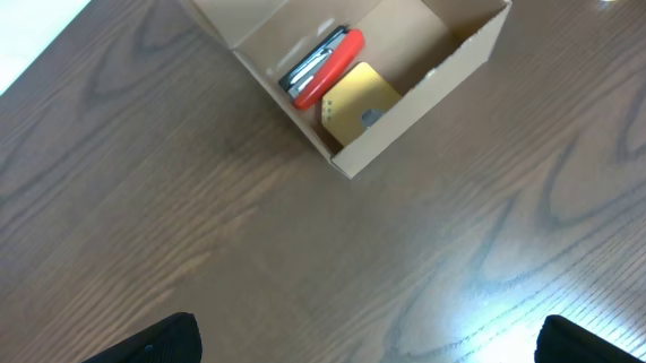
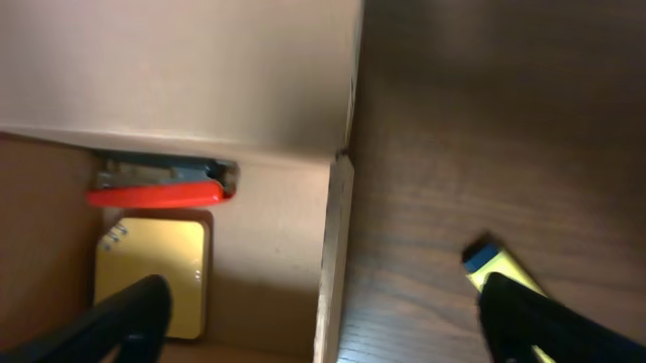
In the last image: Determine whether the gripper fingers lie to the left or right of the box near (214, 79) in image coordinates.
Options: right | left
right
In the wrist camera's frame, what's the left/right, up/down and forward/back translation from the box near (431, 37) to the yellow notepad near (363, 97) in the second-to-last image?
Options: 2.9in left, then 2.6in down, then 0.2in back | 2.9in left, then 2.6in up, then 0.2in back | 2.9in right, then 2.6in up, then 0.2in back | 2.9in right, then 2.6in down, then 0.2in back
2.9in left, then 2.6in down, then 0.2in back
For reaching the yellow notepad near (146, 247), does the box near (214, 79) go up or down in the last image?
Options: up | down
down
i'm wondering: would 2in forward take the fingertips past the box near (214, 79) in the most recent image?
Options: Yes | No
No
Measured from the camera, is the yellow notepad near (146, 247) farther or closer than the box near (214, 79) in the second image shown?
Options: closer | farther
farther
